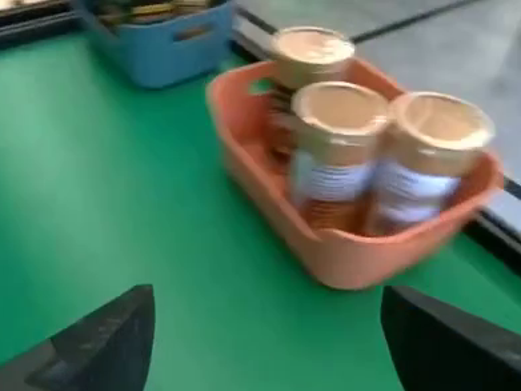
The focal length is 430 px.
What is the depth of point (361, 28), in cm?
257.9
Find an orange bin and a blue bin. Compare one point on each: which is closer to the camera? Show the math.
Orange bin: pixel (333, 238), depth ≈ 26.6 cm
Blue bin: pixel (157, 44), depth ≈ 44.8 cm
Comparison: 26.6 < 44.8
Answer: orange bin
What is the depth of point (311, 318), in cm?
31.0
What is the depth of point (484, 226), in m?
0.348
